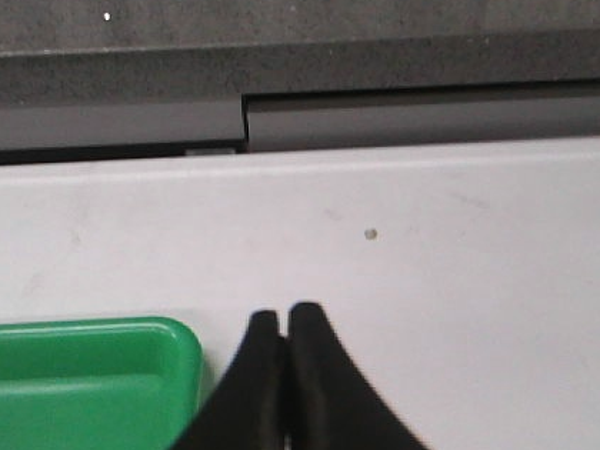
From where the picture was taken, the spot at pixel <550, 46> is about 47.8 centimetres away.
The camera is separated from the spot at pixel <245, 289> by 44.1 centimetres.
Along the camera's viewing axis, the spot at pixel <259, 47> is 47.2 centimetres out.
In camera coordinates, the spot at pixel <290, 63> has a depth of 48.1 centimetres.
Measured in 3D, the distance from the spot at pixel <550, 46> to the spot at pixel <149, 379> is 33.7 centimetres.
